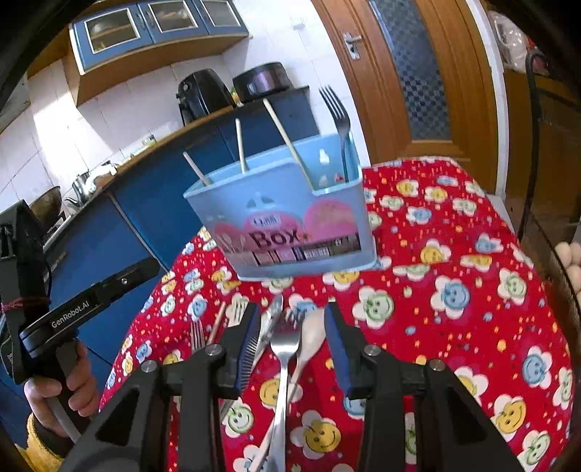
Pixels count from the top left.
The photo places the pale spoon @ column 312, row 336 at a depth of 0.188 meters.
Looking through the camera, the thin stick @ column 216, row 321 is about 0.241 meters away.
The metal utensil @ column 268, row 320 lies at roughly 0.216 meters from the camera.
Between point column 304, row 402 and point column 272, row 347, the lens is nearest to point column 304, row 402.
Between point column 293, row 164 and point column 292, row 129, the one lying at greater depth is point column 292, row 129.
The depth of the dark fork @ column 337, row 116 is 0.182 meters.
Of the pair point column 324, row 292 and point column 227, row 416, the one farther out is point column 324, row 292.
Point column 324, row 292 and the dark fork @ column 337, row 116 sit about 0.176 meters from each other.
